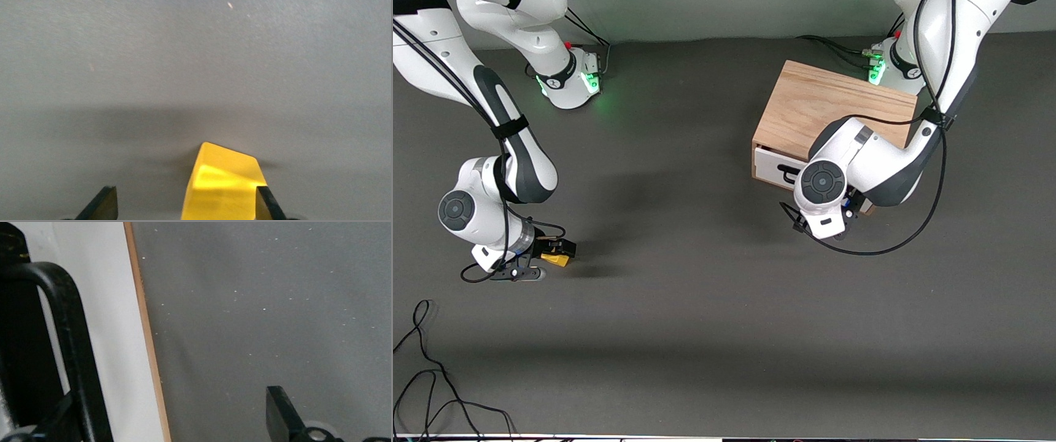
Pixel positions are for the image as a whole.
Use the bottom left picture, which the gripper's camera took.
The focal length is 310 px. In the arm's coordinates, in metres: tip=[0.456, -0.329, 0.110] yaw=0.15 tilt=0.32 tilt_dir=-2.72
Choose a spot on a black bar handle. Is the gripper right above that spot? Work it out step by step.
Black bar handle: at (74, 328)
Spot straight below the gripper: (227, 338)
Error right in the picture: about -0.025 m
Error up in the picture: about 0.055 m
Picture right, in the arm's axes = (cos(yaw), sin(yaw)) = (cos(0.15), sin(0.15)) = (0.989, 0.149)
Picture up, in the arm's axes = (-sin(yaw), cos(yaw)) = (-0.149, 0.989)
Move = error right * picture right + error up * picture up = -0.025 * (0.989, 0.149) + 0.055 * (-0.149, 0.989) = (-0.033, 0.051) m
New position = tip + move = (0.456, -0.329) + (-0.033, 0.051) = (0.423, -0.278) m
Length of the move = sqrt((-0.033)^2 + 0.051^2) = 0.061 m
Lined up (within 0.02 m)? 0.061 >= 0.02, so no
